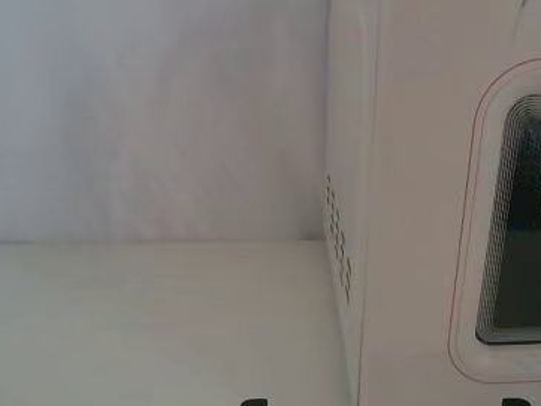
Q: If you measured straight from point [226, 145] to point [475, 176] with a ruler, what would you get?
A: 33.0cm.
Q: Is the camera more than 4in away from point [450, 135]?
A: Yes.
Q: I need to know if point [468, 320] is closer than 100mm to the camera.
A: No.
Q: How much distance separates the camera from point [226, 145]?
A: 54.6cm.
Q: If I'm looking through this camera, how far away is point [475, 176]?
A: 24.3cm.
